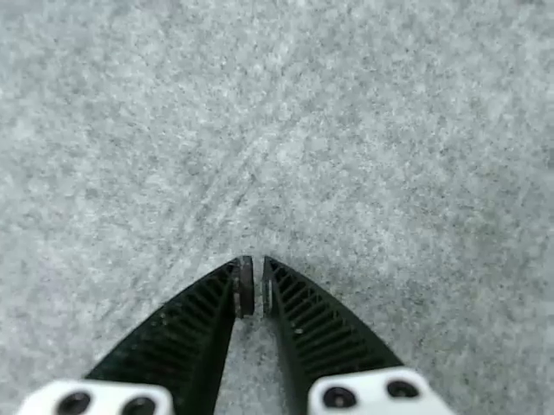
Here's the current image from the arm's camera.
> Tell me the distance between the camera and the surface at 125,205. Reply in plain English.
Roughly 137 millimetres from the viewpoint.
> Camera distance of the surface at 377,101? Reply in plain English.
Close to 137 millimetres.
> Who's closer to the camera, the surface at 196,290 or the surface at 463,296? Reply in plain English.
That would be the surface at 196,290.
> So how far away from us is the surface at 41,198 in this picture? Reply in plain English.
Close to 138 millimetres.
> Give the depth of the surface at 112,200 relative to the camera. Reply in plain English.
The depth is 137 millimetres.
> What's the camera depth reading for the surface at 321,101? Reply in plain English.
Around 138 millimetres.
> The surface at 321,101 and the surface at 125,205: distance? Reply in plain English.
About 77 millimetres, straight-line.
